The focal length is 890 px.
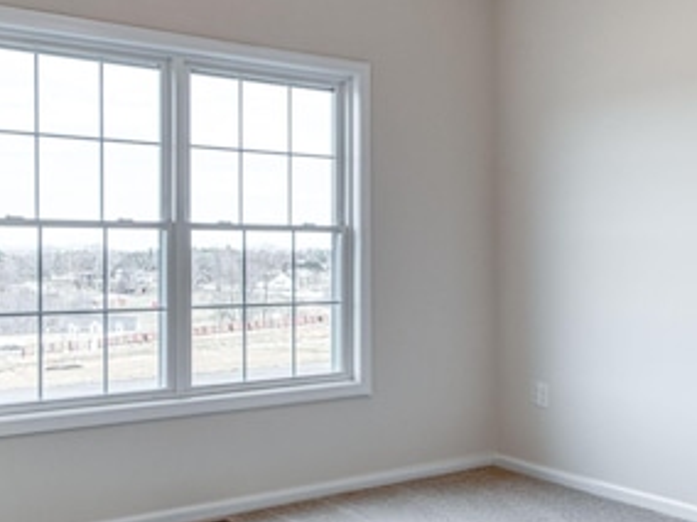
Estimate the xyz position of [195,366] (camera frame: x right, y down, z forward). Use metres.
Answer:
(-0.68, 0.47, 4.08)

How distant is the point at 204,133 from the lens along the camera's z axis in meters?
4.13

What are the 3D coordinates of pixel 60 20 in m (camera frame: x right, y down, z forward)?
(-1.14, -0.96, 3.70)

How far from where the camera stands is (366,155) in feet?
14.6

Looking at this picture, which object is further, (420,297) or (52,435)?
(420,297)

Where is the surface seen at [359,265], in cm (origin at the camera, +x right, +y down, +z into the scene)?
(6, 2, 446)

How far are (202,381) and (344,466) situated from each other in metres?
0.85

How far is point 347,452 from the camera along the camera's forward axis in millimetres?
4419

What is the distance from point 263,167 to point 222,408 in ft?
3.75

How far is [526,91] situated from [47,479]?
116 inches

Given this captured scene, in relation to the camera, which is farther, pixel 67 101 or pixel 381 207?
pixel 381 207

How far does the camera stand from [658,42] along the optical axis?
12.9 feet

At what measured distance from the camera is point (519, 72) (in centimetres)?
471

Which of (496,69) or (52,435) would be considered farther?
(496,69)

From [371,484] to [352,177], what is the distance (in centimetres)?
154

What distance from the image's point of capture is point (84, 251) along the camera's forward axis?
385cm

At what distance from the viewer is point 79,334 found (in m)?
3.84

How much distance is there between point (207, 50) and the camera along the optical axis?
403 cm

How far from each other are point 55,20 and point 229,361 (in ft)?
5.34

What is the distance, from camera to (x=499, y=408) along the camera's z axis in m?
4.89

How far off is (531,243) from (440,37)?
47.2 inches
